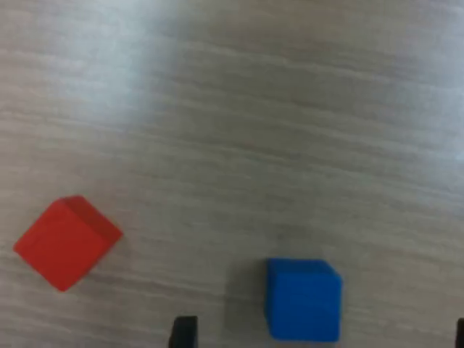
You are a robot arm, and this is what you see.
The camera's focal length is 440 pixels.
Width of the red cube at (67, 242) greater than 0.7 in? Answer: Yes.
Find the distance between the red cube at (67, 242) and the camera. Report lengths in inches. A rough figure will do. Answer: 7
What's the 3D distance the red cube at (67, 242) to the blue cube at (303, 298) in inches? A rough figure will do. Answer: 4
